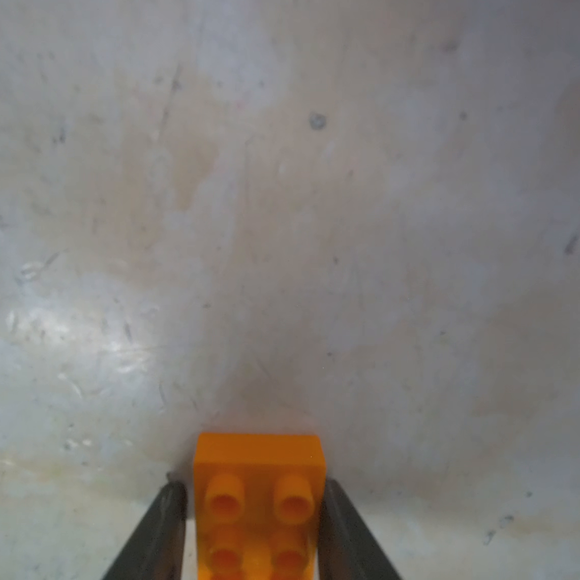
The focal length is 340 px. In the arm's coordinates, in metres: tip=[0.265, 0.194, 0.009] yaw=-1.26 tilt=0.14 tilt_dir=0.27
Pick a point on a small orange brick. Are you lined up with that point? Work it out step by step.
Small orange brick: at (258, 497)
Going straight down, the gripper lands at: (256, 489)
Offset right in the picture ≈ 0.001 m
Offset up in the picture ≈ 0.010 m (measured parallel to the ground, though from here the point appears below the landing spot)
Picture right, in the arm's axes = (cos(yaw), sin(yaw)) = (cos(-1.26), sin(-1.26)) = (0.306, -0.952)
Picture up, in the arm's axes = (-sin(yaw), cos(yaw)) = (0.952, 0.306)
Move = offset right × picture right + offset up × picture up = 0.001 × (0.306, -0.952) + 0.010 × (0.952, 0.306) = (0.010, 0.002) m
Goal = tip + move = (0.265, 0.194) + (0.010, 0.002) = (0.275, 0.196) m
Length of the move = √(0.010² + 0.002²) = 0.010 m
Lined up (within 0.02 m)? 0.010 < 0.02, so yes
